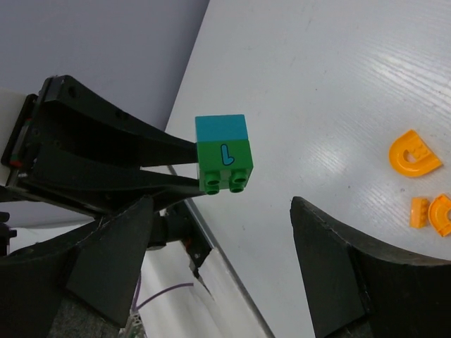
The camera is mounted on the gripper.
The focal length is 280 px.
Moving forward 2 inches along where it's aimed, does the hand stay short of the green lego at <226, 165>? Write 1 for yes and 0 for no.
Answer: 0
